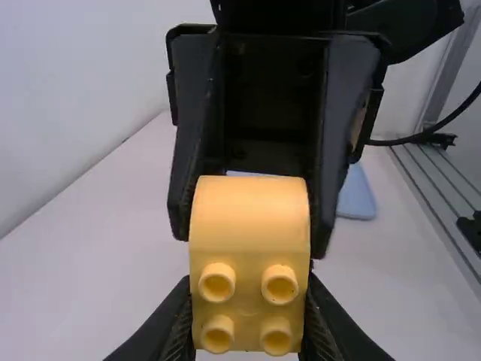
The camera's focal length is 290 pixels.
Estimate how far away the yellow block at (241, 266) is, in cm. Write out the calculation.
Physical size ≈ 3.1 cm
Edges: (189, 266), (309, 266)
Size in pixels = 309 - 189 = 120 px
Depth = focal length · physical size / size in pixels = 290 · 3.1 / 120 = 7.5 cm
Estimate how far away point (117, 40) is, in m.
0.664
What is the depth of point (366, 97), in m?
0.101
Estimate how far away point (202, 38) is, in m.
0.116
